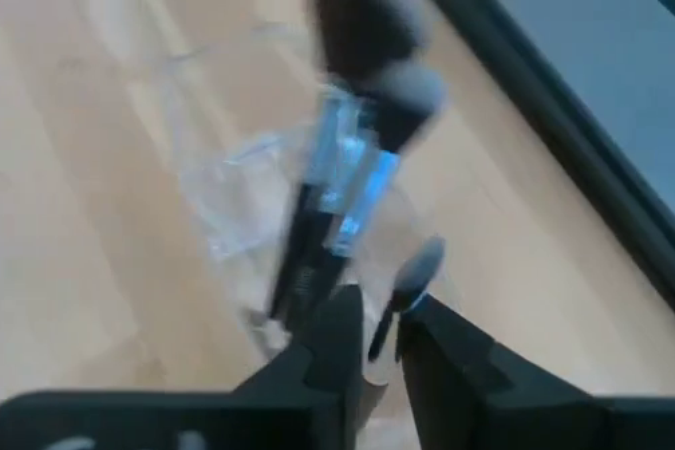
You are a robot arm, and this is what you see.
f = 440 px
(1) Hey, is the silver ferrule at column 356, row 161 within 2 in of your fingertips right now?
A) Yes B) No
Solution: B
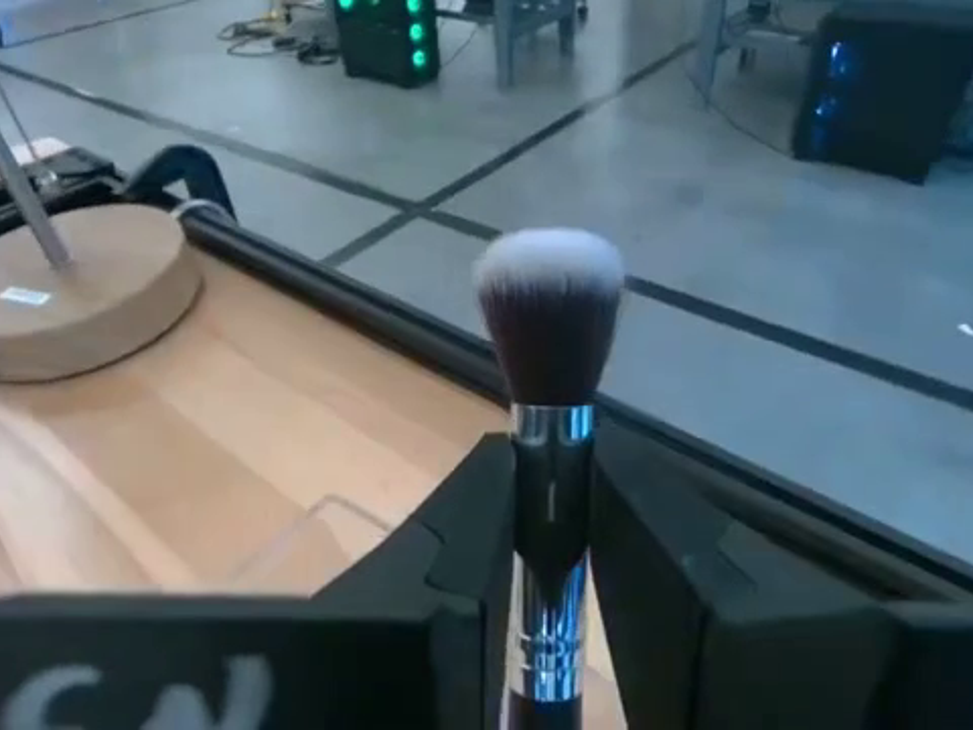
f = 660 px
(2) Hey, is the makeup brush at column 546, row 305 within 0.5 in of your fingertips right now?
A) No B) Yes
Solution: A
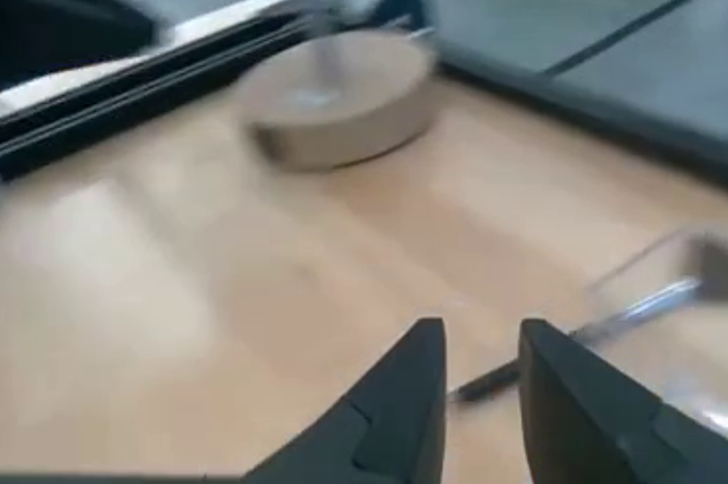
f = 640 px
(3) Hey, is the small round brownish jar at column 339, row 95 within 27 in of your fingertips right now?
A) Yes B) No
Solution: A
